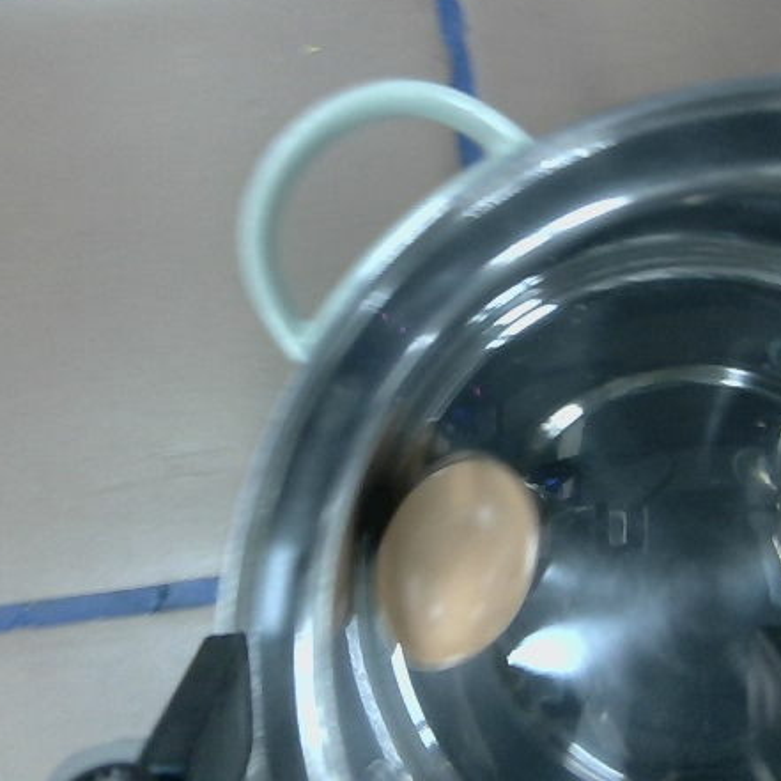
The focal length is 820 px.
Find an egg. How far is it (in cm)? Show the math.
Pixel: (457, 549)
Edges: (403, 654), (509, 470)
Span in pixels = √((509 − 403)² + (654 − 470)²) = 212 px
Real span ≈ 6.3 cm
Depth = focal length × real span / span in pixels = 820 × 6.3 / 212 = 24.4 cm
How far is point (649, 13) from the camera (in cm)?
33.8
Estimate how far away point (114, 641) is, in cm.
33.2
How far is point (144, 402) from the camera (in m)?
0.34
